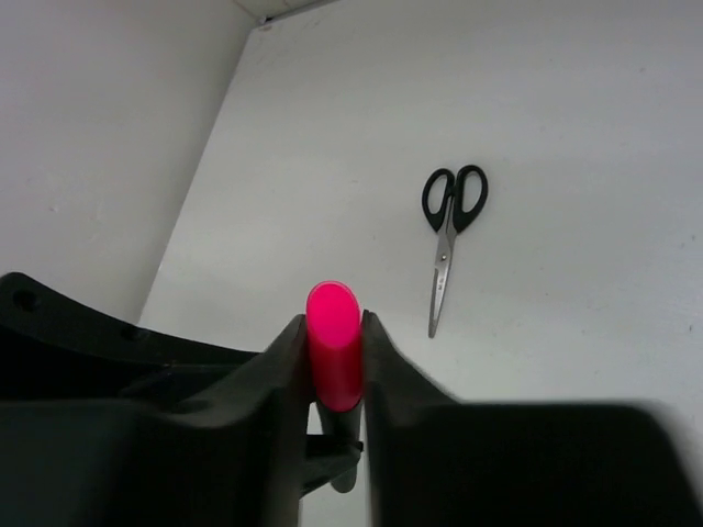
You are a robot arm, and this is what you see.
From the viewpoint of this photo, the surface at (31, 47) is 60.6 cm away.
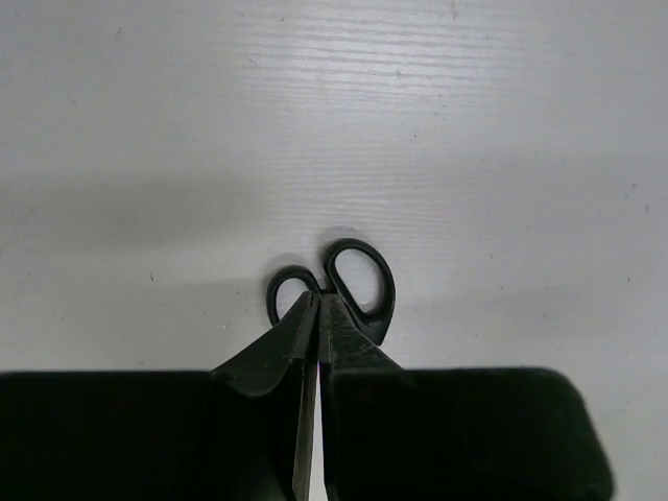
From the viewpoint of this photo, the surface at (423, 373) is 3.4 cm away.
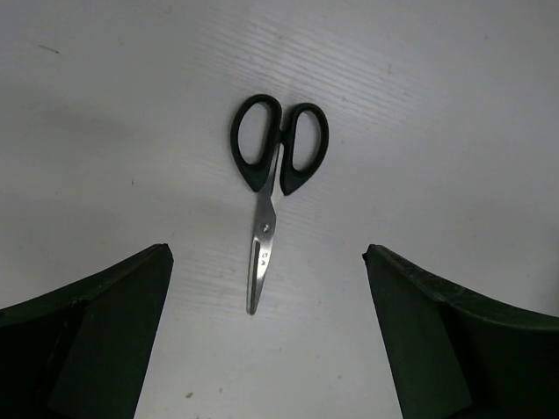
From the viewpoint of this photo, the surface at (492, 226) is 29.5 cm away.
